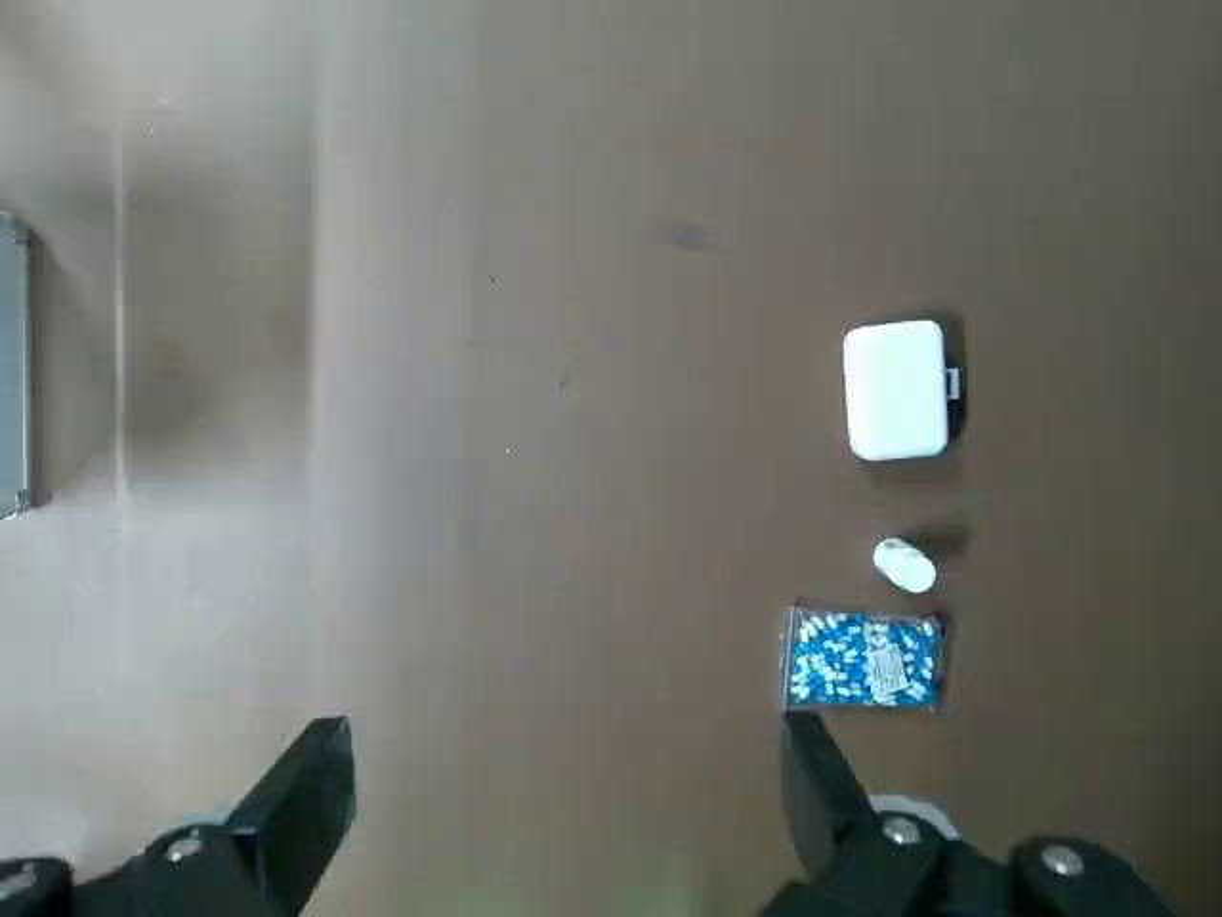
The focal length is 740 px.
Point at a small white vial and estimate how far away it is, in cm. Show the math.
Pixel: (909, 572)
Endpoints: (881, 541), (929, 590)
Span in the image = √((929 - 881)² + (590 - 541)²) = 69 px
Real span ≈ 5.8 cm
Distance = focal length · real span / span in the image = 740 · 5.8 / 69 = 62.2 cm
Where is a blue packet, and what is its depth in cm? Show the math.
Pixel: (846, 658)
Endpoints: (783, 656), (944, 656)
Span in the image = 944 - 783 = 161 px
Real span ≈ 14.0 cm
Distance = focal length · real span / span in the image = 740 · 14.0 / 161 = 64.3 cm
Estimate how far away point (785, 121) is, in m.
0.59
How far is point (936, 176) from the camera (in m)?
0.60
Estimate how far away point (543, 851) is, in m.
0.68
